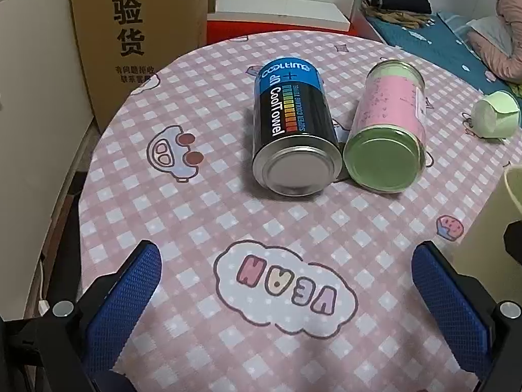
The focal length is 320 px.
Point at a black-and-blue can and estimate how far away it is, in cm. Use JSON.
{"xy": [292, 128], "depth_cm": 21.3}
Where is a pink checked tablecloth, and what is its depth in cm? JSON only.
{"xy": [233, 334], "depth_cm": 17.0}
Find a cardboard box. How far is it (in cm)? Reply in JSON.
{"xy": [136, 18], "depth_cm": 88.5}
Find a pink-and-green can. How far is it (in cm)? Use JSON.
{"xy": [388, 130], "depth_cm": 22.8}
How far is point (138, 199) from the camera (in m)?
0.227
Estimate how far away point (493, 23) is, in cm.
129.5
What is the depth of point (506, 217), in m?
0.134
